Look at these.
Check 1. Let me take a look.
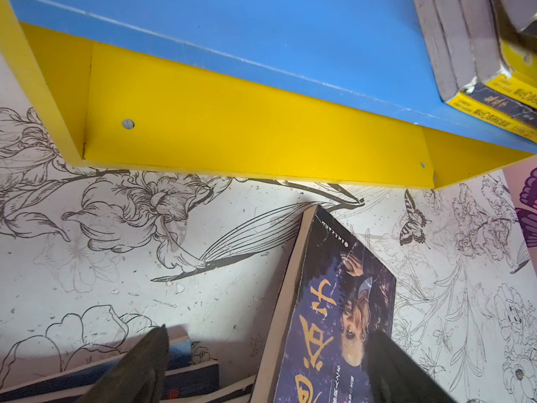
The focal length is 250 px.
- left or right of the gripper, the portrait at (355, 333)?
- right
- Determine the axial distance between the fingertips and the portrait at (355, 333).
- ~10.3 cm
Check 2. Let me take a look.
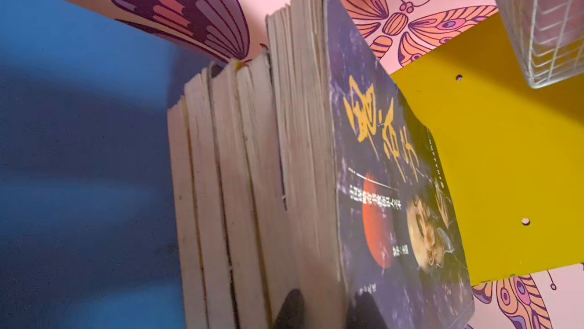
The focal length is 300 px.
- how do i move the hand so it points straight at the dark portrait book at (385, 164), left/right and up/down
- right: 2.6 cm, then up: 2.0 cm
